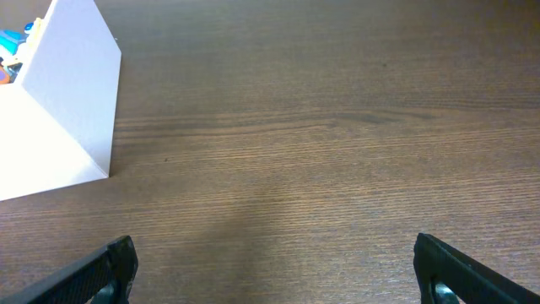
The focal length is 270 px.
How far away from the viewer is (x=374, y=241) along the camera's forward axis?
0.20 metres

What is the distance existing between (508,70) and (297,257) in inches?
12.42

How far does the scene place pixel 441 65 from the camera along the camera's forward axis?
31.2cm

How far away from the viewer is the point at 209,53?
34.0 cm

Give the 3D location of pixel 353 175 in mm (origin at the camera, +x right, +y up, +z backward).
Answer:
(73, -21, -233)

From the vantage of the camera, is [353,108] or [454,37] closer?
[353,108]

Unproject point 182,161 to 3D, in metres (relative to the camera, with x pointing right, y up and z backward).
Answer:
(-0.077, -0.010, -0.247)

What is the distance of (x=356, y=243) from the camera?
0.656 ft

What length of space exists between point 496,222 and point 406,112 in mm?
119

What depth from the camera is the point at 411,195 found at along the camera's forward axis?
220 millimetres

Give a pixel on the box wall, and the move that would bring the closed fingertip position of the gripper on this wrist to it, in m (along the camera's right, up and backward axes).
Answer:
(58, 127), offset (-0.142, 0.051, -0.089)

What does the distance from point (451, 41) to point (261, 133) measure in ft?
0.90

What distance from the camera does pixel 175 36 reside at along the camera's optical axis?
36.5 centimetres

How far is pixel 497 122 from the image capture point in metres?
0.26

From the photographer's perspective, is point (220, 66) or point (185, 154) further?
point (220, 66)

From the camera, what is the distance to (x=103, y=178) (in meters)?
0.24

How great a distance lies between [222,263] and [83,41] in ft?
0.75

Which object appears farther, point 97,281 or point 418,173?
point 418,173
